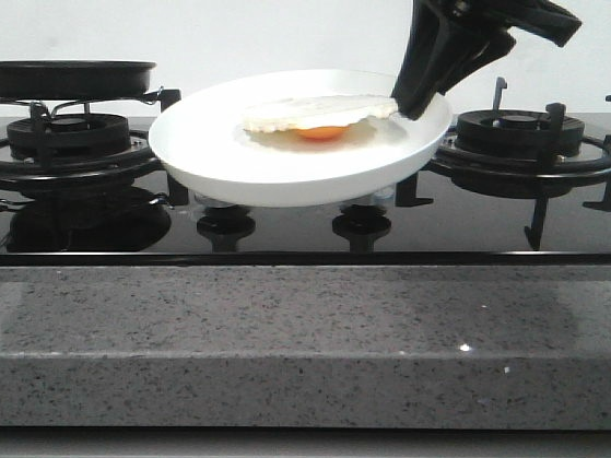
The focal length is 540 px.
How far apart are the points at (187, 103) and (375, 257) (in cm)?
17.6
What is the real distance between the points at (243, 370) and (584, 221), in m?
0.78
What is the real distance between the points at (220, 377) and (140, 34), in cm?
65.6
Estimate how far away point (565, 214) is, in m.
0.83
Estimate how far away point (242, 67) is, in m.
0.76
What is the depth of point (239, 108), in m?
0.78
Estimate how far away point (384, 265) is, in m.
0.31
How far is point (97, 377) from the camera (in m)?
0.24
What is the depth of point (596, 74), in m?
0.76
